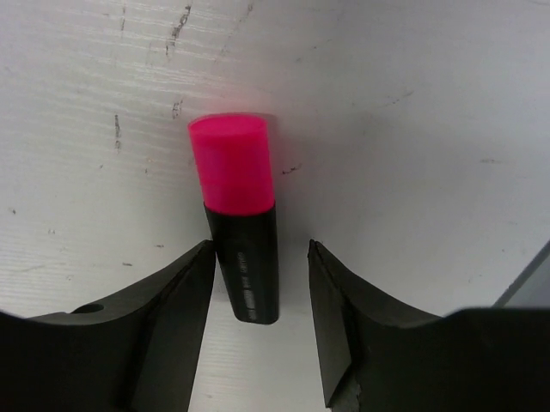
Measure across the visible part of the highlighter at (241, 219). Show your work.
True span ≈ 2.6 cm
Edges: (209, 222), (275, 216)
Apparent span = sqrt((275 - 209)^2 + (222 - 216)^2) = 66 px
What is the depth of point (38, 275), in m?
0.165
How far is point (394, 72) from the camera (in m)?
0.108
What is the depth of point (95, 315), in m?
0.068
